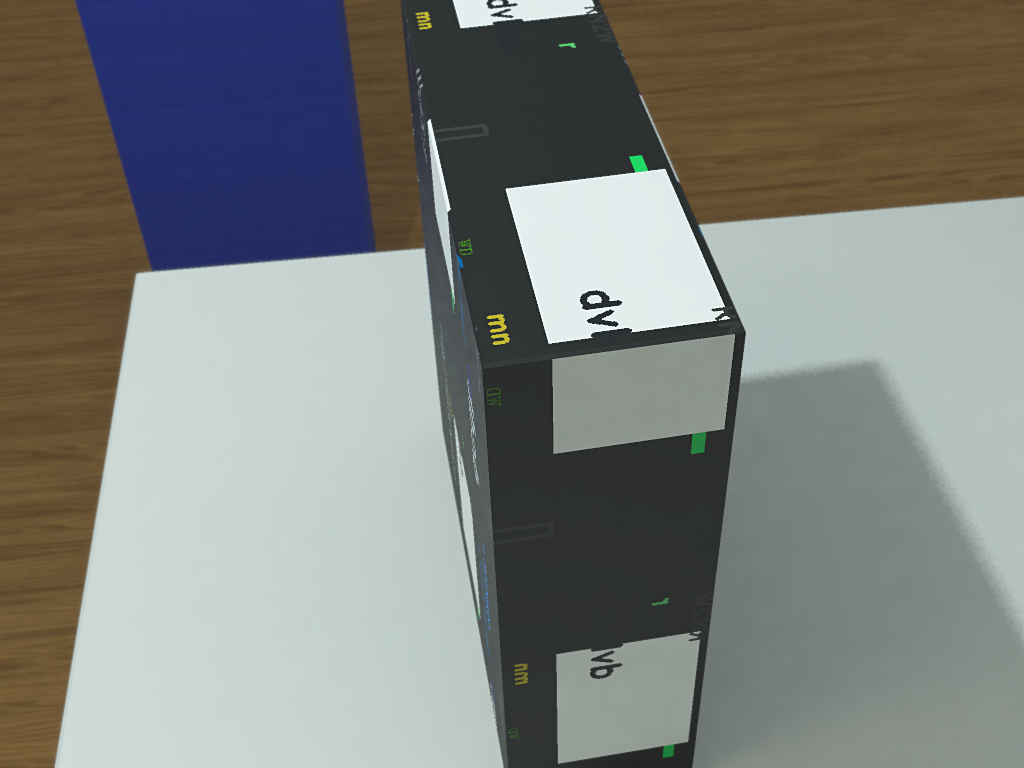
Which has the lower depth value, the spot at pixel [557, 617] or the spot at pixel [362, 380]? the spot at pixel [557, 617]
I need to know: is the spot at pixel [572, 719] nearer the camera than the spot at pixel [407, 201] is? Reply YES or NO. YES
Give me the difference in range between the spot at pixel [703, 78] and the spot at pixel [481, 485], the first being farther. 201.9 centimetres
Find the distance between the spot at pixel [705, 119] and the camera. 226.5 centimetres
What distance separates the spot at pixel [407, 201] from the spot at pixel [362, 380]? 159.7 centimetres
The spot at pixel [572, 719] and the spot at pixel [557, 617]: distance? 5.1 centimetres
